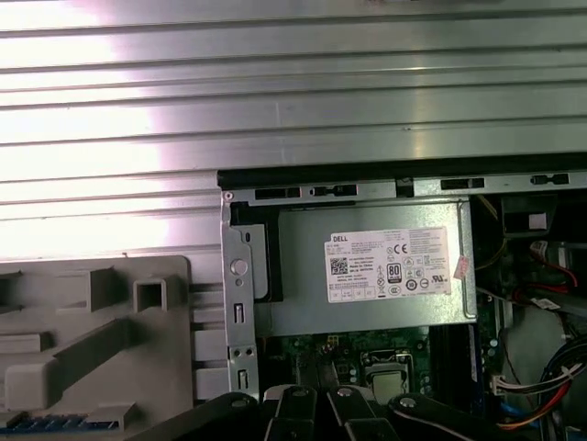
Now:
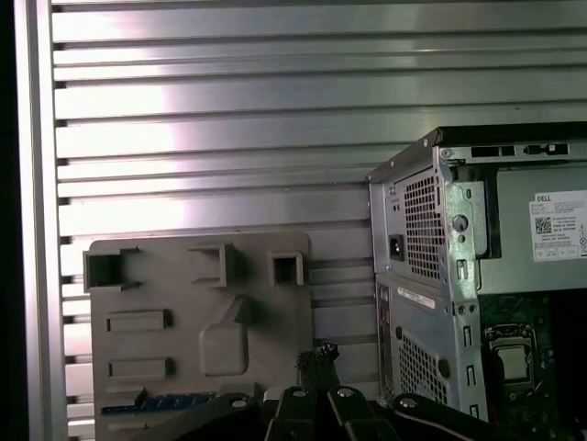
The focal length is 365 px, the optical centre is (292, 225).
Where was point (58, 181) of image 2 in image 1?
out of view
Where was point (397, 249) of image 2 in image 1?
hidden
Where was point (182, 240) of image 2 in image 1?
[64, 264]
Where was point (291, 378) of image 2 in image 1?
[171, 399]
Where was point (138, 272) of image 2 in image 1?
[25, 295]
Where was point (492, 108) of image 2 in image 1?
[379, 130]
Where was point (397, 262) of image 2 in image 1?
hidden
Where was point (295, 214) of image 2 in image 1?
[176, 238]
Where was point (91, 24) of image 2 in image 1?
out of view
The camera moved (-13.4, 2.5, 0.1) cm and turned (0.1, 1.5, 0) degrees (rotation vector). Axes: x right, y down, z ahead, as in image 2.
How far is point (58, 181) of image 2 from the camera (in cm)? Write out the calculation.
Same point in image 1: out of view, so can't triangulate
Depth ≈ 36.6 cm
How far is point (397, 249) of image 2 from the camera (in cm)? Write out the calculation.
Same point in image 1: hidden, so can't triangulate
Depth ≈ 33.5 cm
